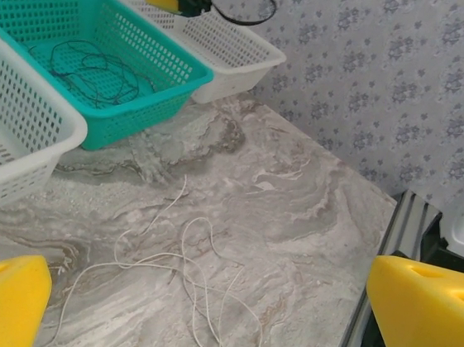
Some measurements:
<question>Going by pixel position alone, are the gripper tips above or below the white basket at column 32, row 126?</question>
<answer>Below.</answer>
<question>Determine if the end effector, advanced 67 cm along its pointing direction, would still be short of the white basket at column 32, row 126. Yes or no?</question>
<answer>No.</answer>
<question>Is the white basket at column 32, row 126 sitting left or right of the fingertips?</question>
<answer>Left.</answer>
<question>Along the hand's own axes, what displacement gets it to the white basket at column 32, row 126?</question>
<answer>Left 22.0 cm, down 7.4 cm, forward 30.9 cm.</answer>
